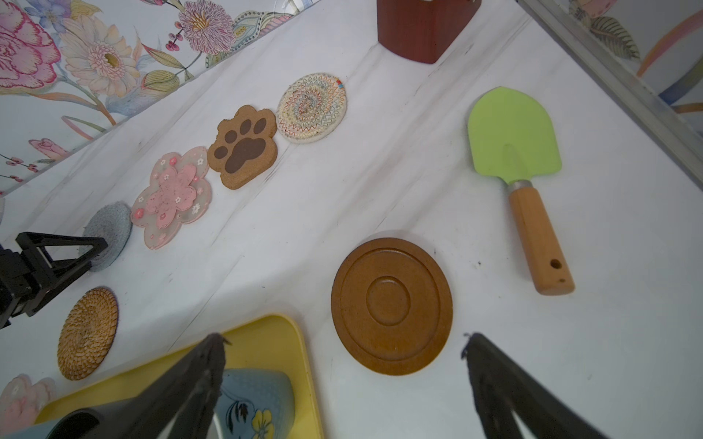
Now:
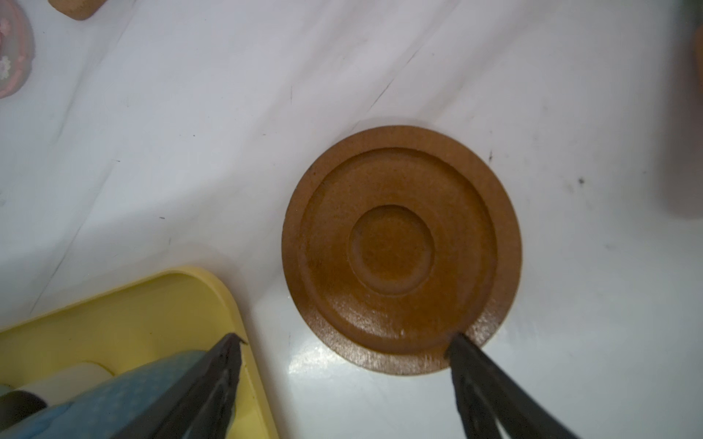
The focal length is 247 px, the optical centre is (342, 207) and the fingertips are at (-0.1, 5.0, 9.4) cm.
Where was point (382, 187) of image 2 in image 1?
[382, 267]
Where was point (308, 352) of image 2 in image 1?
[343, 370]
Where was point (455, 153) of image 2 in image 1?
[416, 250]
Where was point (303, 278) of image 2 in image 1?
[342, 316]
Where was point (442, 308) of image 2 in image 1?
[416, 333]
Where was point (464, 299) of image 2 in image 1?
[427, 327]
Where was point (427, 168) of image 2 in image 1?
[403, 257]
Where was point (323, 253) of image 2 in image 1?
[353, 302]
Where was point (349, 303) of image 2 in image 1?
[367, 331]
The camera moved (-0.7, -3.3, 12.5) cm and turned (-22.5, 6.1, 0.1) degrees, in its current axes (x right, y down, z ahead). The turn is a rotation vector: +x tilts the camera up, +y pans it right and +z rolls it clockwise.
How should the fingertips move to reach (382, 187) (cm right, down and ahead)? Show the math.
Match in image 1: (382, 267)
Lens distortion: small
With the camera's turn undone = (382, 267) rotated by (22.5, -6.1, -0.1) degrees = (355, 168)
Disparity in x = 355 − 382 = -27 px
Pixels from centre = 355 − 342 = 13 px
Depth = (focal length × move right − pixels from centre × move ahead) ÷ disparity = (247 × (-0.7) − 13 × 12.5) ÷ (-27) = (-172.9 − 162.5) ÷ (-27) = -335.4 ÷ (-27) = 12.4 cm
Right of the camera = (x − centre x) × depth ÷ focal length = (382 − 342) × 12.4 ÷ 247 = 2.0 cm
Down from the camera = (y − centre y) × depth ÷ focal length = (187 − 207) × 12.4 ÷ 247 = -1.0 cm
From the fingertips = (right, down, depth) − fingertips = (2.0, -1.0, 12.4) − (-0.1, 5.0, 9.4) = (2.1, -6.0, 3.0) cm
Between the fingers? no
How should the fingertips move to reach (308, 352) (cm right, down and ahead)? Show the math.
Match in image 1: (343, 370)
Lens distortion: small
With the camera's turn undone = (343, 370) rotated by (22.5, -6.1, -0.1) degrees = (318, 255)
Disparity in y = 255 − 352 = -97 px
Pixels from centre = 255 − 207 = 48 px
Depth = (focal length × move down − pixels from centre × move ahead) ÷ disparity = (247 × (-3.3) − 48 × 12.5) ÷ (-97) = (-815.1 − 600) ÷ (-97) = -1415.1 ÷ (-97) = 14.6 cm
Right of the camera ≈ -2.0 cm
Down from the camera ≈ 8.1 cm
From the fingertips = (right, down, depth) − fingertips = (-2.0, 8.1, 14.6) − (-0.1, 5.0, 9.4) = (-1.9, 3.1, 5.2) cm
Between the fingers? no
